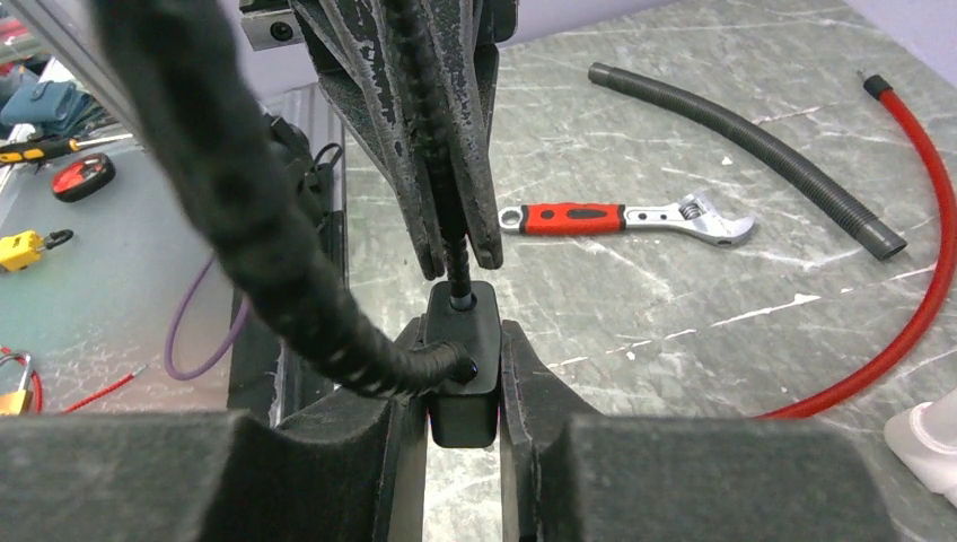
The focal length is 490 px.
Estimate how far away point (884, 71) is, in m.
0.57
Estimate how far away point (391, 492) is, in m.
0.07
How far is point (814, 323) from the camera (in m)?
0.42
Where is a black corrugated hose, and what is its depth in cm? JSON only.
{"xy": [818, 186], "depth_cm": 47.6}
